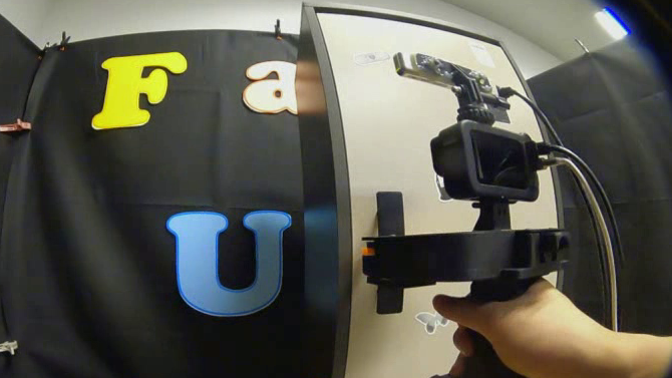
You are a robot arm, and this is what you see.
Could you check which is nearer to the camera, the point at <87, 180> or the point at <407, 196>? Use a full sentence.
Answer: Checking the point at <87, 180> against the point at <407, 196>, the one with less depth is the point at <407, 196>.
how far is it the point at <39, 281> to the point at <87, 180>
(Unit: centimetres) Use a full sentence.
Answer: The real-world distance between the point at <39, 281> and the point at <87, 180> is approximately 36.3 centimeters.
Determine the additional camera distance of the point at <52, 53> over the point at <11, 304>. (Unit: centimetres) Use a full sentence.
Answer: The extra depth of the point at <52, 53> over the point at <11, 304> is 26.0 centimeters.
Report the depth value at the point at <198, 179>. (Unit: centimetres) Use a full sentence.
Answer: Seen from the camera, the point at <198, 179> lies at a depth of 78.7 centimeters.
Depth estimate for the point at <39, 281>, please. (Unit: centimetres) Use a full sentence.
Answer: Along the camera's viewing axis, the point at <39, 281> is 55.2 centimeters out.
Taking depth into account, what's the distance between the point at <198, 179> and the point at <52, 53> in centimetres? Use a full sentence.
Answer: As the crow flies, the point at <198, 179> to the point at <52, 53> is 82.5 centimeters.
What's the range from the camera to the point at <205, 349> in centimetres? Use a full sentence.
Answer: Looking through the camera, the point at <205, 349> is about 68.5 centimeters away.
